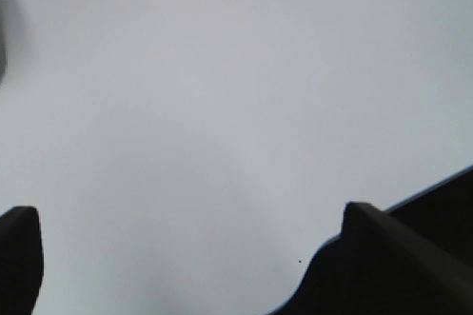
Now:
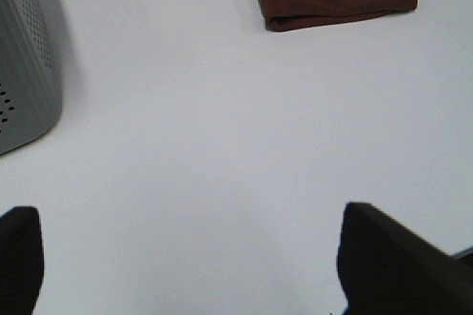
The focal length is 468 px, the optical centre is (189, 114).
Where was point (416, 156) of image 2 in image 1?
[382, 93]
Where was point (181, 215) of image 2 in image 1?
[147, 170]
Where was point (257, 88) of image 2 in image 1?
[219, 27]
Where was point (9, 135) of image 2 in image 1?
out of view
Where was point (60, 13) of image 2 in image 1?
out of view
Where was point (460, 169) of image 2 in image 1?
[425, 105]
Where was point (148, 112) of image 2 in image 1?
[103, 60]
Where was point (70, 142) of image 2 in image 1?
[19, 97]
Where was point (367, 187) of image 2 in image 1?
[335, 128]
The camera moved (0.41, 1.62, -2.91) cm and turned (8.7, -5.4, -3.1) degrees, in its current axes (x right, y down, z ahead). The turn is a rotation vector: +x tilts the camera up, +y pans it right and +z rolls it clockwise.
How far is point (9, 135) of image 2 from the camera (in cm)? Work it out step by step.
Match in image 1: out of view, so can't triangulate
Depth by eye ≈ 44.3 cm
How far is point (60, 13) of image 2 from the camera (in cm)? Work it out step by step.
Match in image 1: out of view, so can't triangulate
Depth by eye ≈ 61.0 cm
